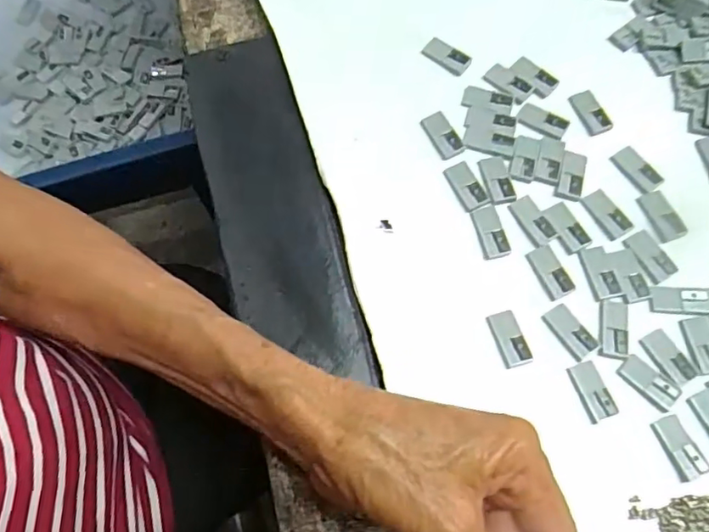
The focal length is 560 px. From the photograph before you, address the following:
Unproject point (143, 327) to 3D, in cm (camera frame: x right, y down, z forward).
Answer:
(-8.5, 2.5, 22.8)

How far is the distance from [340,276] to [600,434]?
14.2 cm

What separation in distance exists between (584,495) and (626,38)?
0.258 m

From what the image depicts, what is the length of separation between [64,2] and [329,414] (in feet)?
1.912

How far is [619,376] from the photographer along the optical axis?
0.271m

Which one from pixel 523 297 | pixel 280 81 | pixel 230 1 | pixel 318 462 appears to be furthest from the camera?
pixel 230 1

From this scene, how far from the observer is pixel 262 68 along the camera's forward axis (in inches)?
12.49

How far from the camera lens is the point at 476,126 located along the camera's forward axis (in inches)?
12.42

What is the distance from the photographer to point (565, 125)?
1.035ft

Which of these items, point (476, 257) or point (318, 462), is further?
point (476, 257)

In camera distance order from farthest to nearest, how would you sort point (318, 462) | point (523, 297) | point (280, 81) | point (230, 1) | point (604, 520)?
point (230, 1), point (280, 81), point (523, 297), point (604, 520), point (318, 462)

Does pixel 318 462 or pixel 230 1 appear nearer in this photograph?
pixel 318 462

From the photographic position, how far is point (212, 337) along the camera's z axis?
216 millimetres

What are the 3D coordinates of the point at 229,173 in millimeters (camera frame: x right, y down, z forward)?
(-66, -49, 298)

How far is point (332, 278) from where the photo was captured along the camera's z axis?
27.7 cm

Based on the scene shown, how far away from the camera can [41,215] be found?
0.251m

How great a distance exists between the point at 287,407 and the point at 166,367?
0.066 metres

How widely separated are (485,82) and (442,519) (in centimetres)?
24.2

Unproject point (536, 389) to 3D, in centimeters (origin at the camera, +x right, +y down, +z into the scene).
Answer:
(8.6, 5.8, 26.7)

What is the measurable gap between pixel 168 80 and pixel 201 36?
0.203 meters

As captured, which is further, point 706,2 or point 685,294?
point 706,2

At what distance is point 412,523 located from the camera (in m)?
0.185

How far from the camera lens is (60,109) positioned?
524 millimetres
